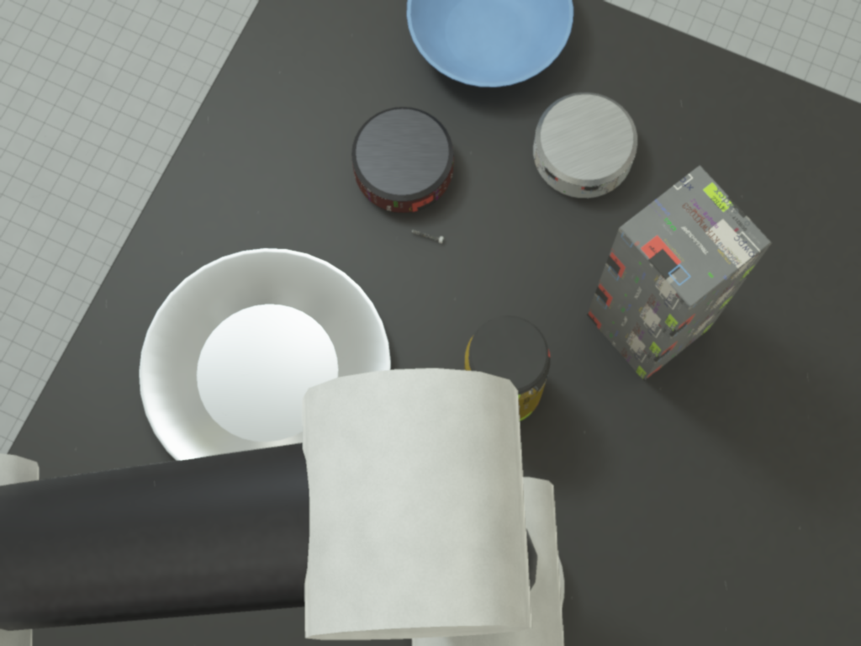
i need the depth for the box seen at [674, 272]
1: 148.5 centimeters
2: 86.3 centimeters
2
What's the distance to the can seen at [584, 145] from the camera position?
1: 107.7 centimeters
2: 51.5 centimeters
1
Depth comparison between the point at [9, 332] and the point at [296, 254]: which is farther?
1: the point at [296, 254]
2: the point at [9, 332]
2
